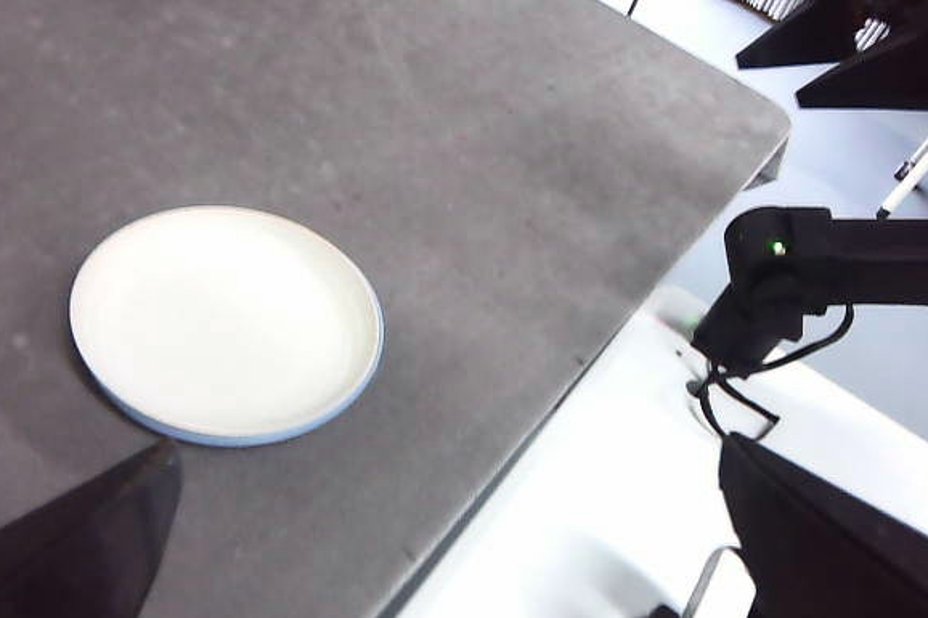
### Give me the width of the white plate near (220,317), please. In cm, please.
20.9

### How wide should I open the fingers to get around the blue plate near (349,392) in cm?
21.1

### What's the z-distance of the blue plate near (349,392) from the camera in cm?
50.7

